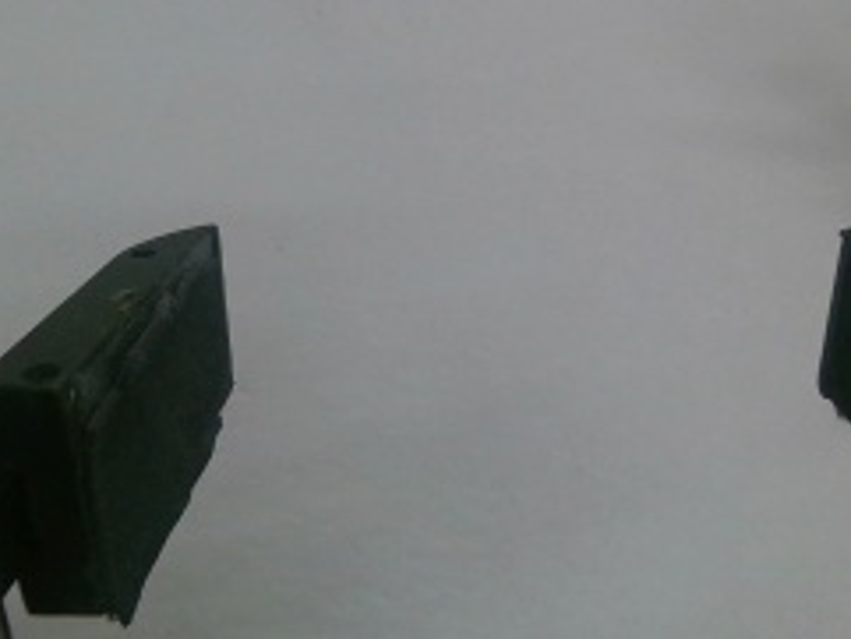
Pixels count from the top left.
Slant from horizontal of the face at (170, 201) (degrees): 0
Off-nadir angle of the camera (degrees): 39
